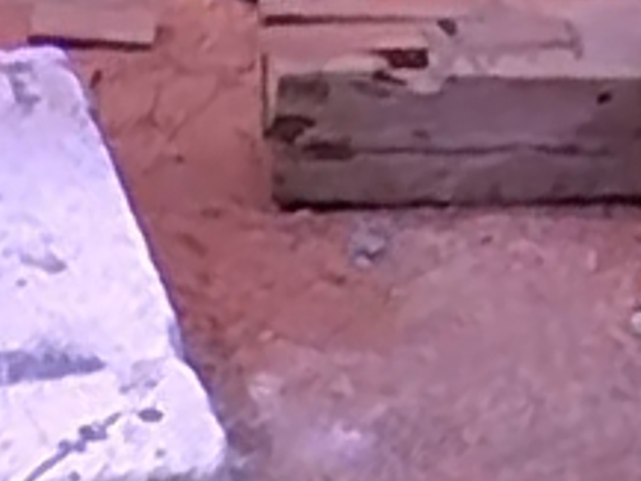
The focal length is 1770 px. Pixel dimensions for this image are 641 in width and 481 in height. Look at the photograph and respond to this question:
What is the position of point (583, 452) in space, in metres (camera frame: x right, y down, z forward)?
(0.169, 0.137, 1.135)

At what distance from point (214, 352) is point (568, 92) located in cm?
34.8

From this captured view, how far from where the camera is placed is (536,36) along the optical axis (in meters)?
1.37

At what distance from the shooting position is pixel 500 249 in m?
1.35

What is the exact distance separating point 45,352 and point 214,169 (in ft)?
1.35

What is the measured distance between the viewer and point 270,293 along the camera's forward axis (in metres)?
1.26

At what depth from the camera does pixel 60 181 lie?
117.3 cm

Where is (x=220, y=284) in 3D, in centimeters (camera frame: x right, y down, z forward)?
(-7.1, 3.2, 125.5)

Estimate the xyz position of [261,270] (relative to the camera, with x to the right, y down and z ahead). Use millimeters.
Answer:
(-43, 22, 1280)

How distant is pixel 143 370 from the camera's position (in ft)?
3.32

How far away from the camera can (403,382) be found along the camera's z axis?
3.866 ft

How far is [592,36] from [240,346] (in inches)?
15.08

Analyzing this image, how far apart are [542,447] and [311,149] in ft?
1.07

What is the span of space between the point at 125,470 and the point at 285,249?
1.278 feet

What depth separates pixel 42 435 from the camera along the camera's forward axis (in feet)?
3.18

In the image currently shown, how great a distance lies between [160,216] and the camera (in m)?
1.34

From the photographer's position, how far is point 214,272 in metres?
1.27
